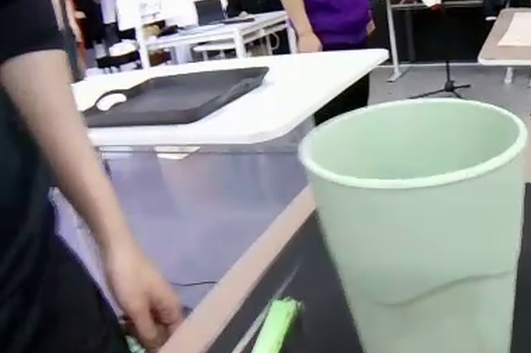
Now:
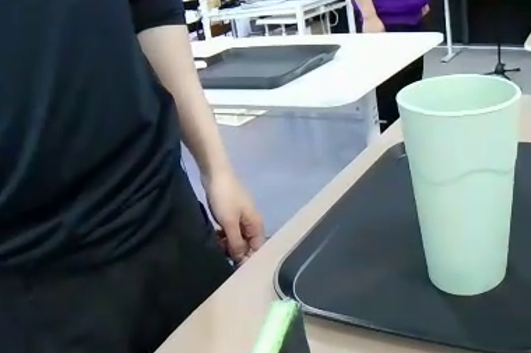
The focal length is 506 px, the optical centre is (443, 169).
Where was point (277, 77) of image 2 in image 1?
[196, 109]
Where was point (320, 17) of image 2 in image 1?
[260, 41]
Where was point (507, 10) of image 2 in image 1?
[454, 25]
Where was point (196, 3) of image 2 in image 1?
[132, 32]
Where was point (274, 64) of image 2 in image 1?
[196, 94]
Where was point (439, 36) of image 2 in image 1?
[383, 54]
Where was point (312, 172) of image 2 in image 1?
[256, 207]
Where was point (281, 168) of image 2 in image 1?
[224, 203]
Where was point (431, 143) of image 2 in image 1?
[371, 239]
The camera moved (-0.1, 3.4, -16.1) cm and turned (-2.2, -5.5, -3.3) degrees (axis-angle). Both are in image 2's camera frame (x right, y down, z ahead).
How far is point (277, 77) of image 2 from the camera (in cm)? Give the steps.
Same point in image 1: (196, 109)
Lens distortion: too large to triangulate
Depth by eye ≈ 100.6 cm
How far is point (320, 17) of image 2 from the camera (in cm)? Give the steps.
Same point in image 1: (260, 41)
Lens distortion: too large to triangulate
Depth by eye ≈ 412.3 cm
